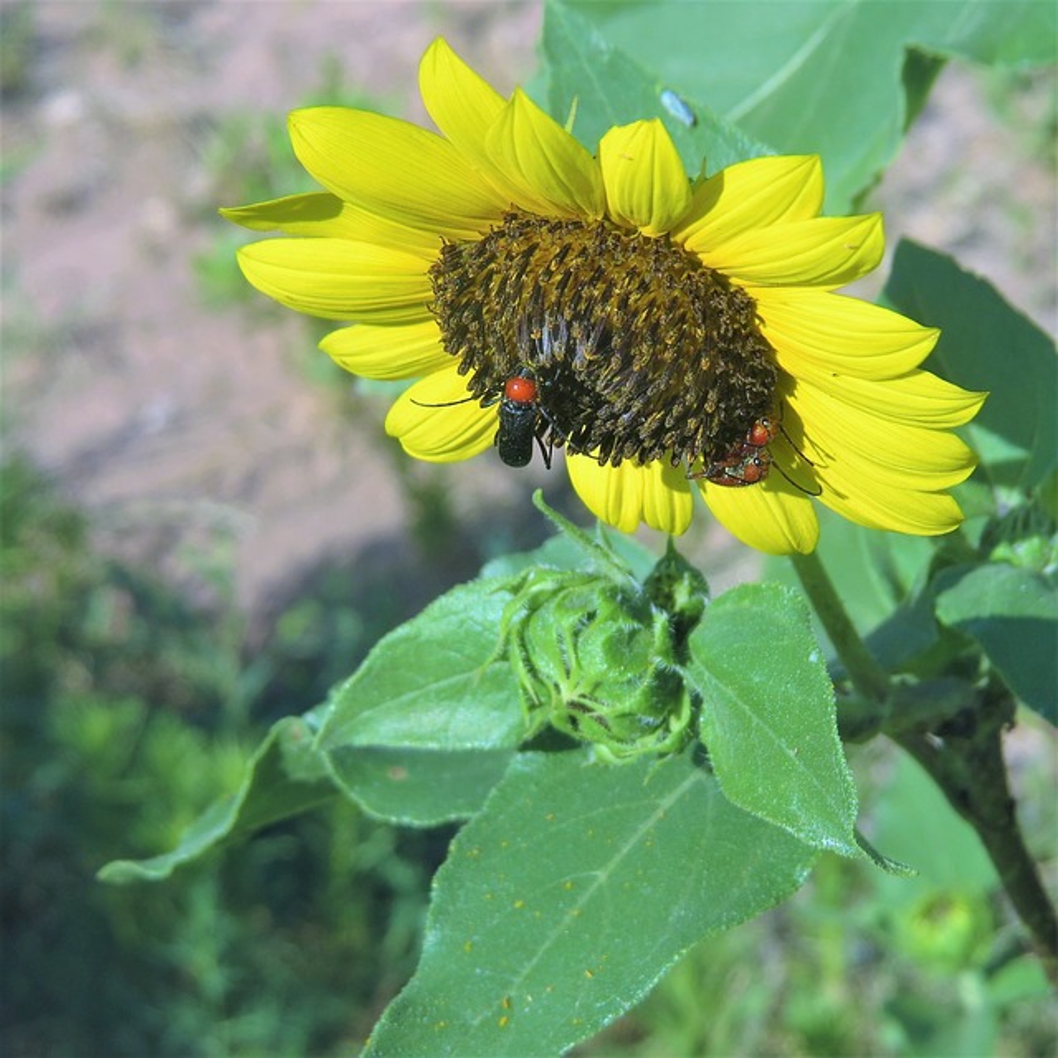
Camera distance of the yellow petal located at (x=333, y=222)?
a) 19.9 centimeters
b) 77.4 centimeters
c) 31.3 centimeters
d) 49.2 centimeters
a
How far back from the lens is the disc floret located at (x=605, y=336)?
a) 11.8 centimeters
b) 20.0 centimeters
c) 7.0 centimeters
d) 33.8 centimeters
b
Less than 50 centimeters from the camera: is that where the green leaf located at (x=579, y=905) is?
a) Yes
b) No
a
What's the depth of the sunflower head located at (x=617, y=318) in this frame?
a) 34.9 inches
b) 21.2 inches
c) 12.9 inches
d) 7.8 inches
d
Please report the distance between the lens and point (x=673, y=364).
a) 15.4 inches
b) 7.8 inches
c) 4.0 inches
b
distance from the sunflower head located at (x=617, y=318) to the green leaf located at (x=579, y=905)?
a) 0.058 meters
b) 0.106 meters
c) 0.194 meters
a
